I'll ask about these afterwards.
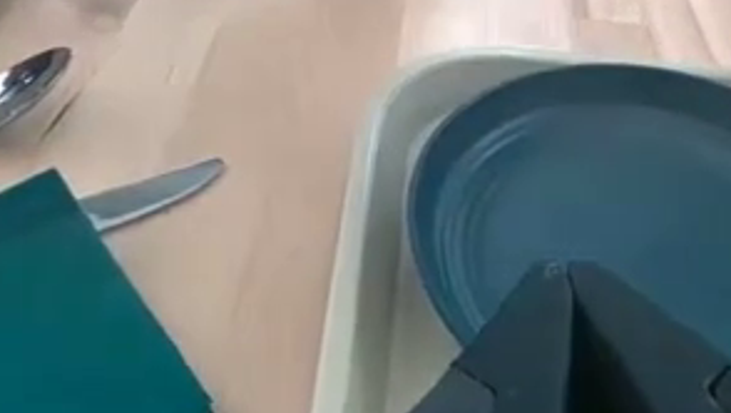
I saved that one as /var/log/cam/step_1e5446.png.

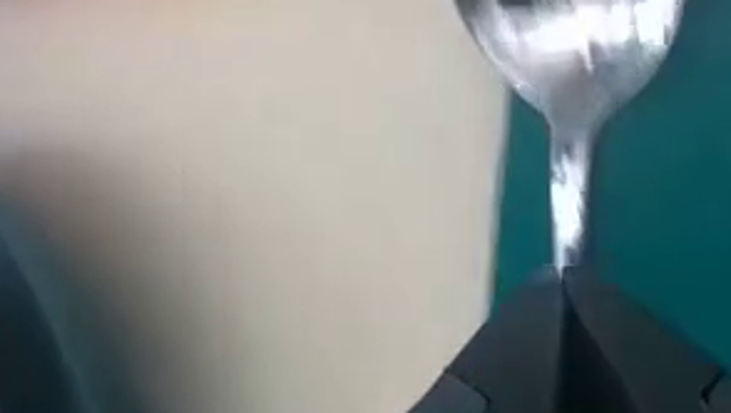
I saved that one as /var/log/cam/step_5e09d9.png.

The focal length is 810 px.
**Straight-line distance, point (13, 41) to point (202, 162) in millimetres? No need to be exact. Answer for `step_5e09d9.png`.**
Approximately 71 mm

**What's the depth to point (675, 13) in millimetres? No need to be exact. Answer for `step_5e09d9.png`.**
Approximately 114 mm

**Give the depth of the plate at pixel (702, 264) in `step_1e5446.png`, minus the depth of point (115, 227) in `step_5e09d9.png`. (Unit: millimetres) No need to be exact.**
102 mm

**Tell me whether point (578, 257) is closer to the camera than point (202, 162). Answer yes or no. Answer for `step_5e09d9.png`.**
Yes

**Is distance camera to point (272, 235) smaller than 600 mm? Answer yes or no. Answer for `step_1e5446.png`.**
Yes

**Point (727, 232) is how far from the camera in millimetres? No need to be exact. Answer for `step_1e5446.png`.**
Approximately 312 mm

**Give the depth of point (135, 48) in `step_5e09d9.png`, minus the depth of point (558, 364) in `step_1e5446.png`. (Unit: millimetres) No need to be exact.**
123 mm

